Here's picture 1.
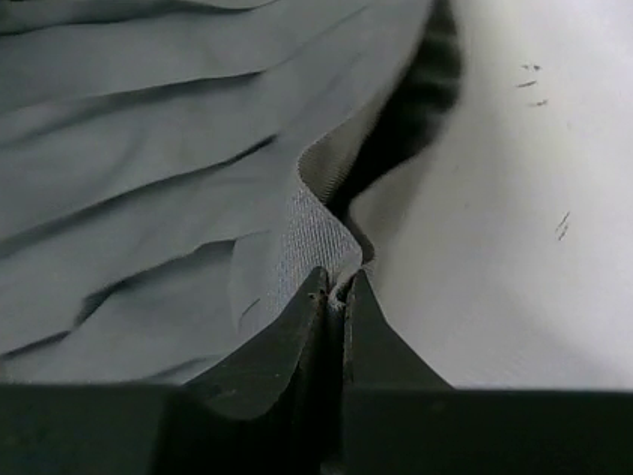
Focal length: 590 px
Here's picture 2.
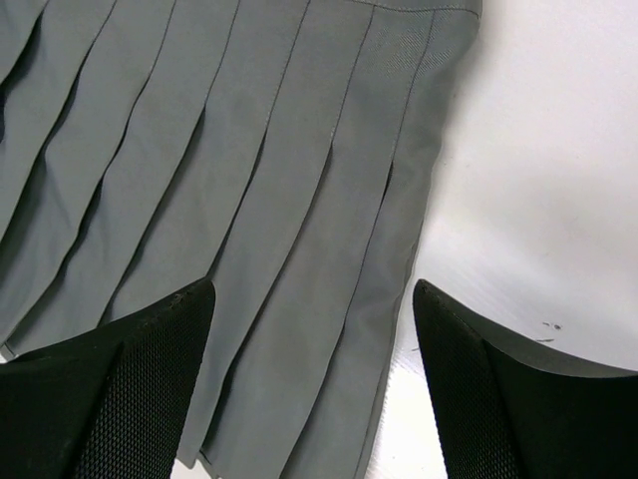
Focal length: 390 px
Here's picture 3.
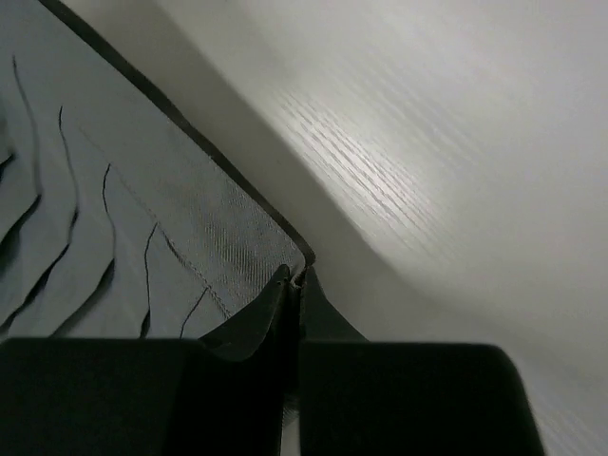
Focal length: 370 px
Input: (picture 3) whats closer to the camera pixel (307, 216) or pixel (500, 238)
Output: pixel (500, 238)
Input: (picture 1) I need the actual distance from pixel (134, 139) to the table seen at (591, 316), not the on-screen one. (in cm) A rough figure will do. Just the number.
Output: 30
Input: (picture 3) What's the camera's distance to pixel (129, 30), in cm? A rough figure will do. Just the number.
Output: 27
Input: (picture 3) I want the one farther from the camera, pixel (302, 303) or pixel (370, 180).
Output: pixel (370, 180)
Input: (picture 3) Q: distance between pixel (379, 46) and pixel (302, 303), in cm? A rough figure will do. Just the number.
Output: 15
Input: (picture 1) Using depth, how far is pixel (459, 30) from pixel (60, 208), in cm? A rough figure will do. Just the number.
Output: 28
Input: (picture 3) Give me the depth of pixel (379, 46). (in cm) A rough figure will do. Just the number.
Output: 19
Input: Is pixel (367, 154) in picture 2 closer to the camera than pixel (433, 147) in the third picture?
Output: no
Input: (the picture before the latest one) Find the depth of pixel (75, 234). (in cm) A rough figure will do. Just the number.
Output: 31
